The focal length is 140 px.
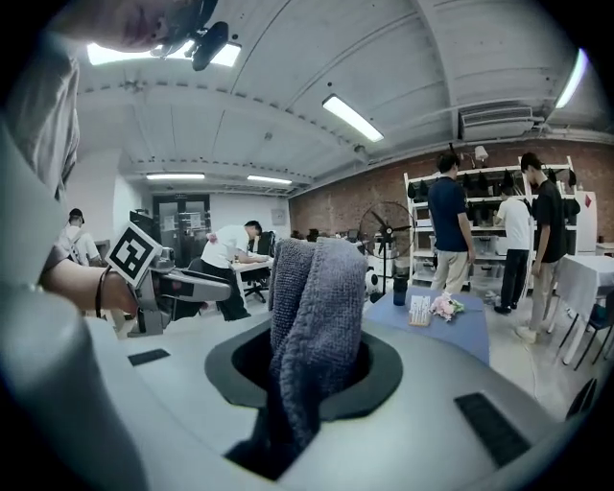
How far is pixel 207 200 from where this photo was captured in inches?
173.87

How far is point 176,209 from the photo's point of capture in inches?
151.39

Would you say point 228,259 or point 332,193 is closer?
point 228,259

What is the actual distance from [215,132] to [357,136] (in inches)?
101.45

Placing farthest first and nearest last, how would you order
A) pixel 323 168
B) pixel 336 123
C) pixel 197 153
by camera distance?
pixel 323 168, pixel 197 153, pixel 336 123

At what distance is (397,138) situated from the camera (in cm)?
230.3

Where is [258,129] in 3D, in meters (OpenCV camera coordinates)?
(-0.828, -1.921, 2.038)

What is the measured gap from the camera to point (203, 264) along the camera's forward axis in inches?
58.24

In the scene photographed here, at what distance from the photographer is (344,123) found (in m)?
2.00

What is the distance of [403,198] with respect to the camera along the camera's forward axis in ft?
8.85

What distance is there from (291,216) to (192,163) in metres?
3.99

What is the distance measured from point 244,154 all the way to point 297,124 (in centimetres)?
159.2

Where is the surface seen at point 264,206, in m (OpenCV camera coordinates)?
(-1.676, -1.421, 5.452)

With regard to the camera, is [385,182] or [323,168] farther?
[323,168]

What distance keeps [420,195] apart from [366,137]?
1.53 metres

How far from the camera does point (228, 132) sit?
1.95 metres

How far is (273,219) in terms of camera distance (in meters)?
5.70
